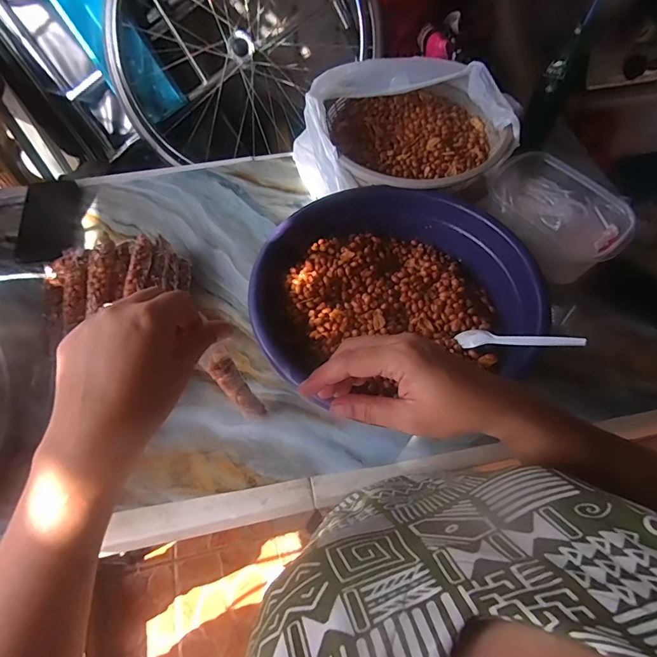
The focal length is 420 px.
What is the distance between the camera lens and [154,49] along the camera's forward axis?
0.880m

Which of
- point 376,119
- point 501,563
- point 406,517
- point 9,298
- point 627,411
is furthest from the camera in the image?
point 376,119

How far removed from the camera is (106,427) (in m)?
0.236

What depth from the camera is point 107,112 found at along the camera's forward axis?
94.5cm

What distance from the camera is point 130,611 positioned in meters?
1.148

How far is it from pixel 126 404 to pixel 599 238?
64.5 cm

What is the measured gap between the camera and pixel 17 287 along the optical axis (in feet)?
2.057

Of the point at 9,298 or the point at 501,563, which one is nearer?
the point at 501,563

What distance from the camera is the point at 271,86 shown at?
982 millimetres

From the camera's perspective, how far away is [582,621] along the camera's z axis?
18.3 centimetres

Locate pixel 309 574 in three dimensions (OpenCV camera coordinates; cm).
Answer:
(-1.1, 14.6, 25.1)

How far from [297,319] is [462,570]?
1.116 feet

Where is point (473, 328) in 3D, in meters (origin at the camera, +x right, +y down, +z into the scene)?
(0.180, 0.000, 0.524)

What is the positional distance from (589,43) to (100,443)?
4.420 ft

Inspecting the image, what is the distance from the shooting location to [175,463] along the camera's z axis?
49.3 cm

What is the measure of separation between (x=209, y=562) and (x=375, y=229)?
1097 mm

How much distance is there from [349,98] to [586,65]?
77.6 cm

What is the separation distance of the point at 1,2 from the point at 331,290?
96.4cm

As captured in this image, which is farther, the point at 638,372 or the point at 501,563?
the point at 638,372

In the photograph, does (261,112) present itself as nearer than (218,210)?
No

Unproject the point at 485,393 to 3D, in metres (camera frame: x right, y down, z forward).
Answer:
(0.110, 0.046, 0.297)

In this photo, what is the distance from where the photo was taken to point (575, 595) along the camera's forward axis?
0.195 metres

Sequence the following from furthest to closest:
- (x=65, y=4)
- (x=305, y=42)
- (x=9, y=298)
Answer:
(x=305, y=42) → (x=65, y=4) → (x=9, y=298)
